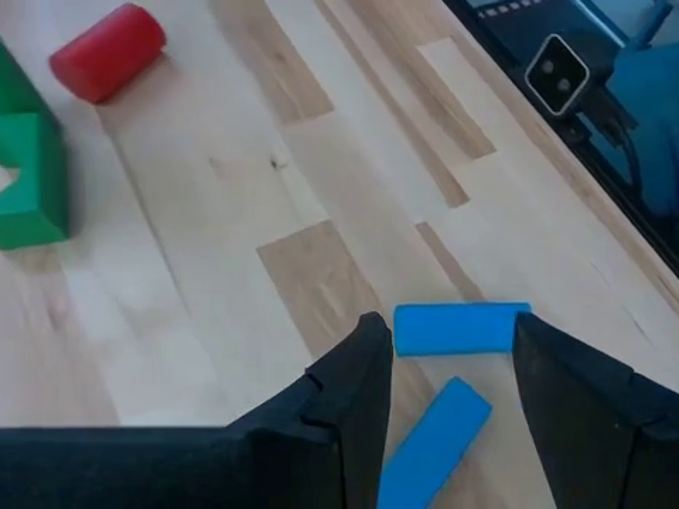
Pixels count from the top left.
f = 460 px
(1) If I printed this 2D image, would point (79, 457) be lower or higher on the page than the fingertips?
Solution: lower
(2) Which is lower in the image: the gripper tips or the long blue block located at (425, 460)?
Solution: the long blue block located at (425, 460)
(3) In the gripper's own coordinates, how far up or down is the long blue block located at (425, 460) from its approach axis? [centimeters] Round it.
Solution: down by 10 cm
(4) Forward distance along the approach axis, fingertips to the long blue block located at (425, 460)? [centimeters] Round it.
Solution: 7 cm
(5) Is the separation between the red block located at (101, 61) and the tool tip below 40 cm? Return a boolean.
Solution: true
